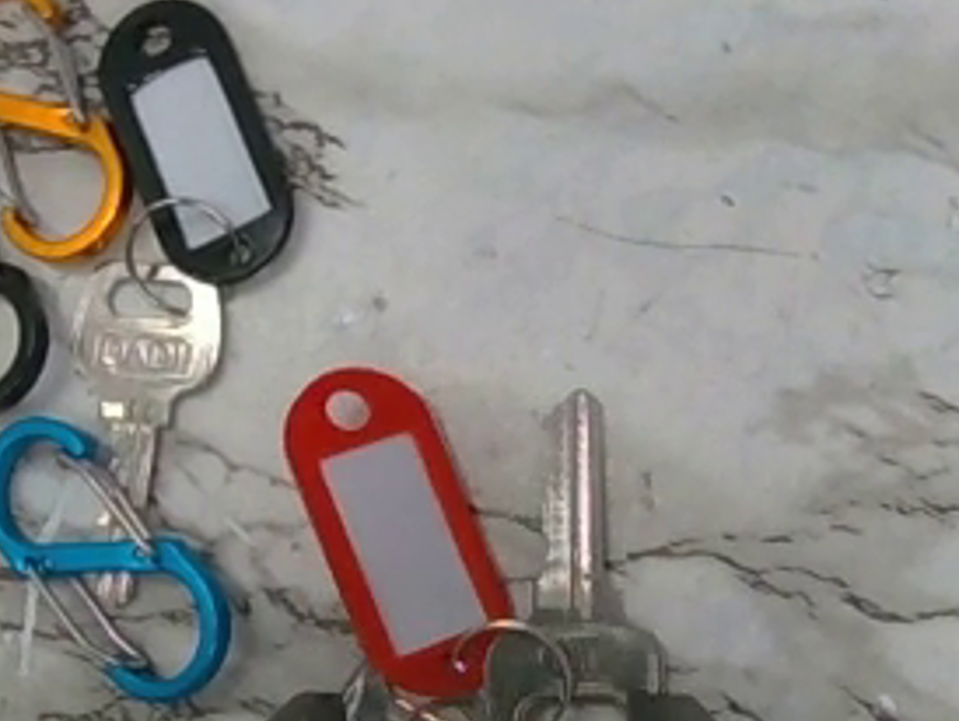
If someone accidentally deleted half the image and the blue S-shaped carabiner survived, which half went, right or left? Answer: right
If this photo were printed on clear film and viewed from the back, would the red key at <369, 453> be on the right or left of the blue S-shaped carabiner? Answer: left
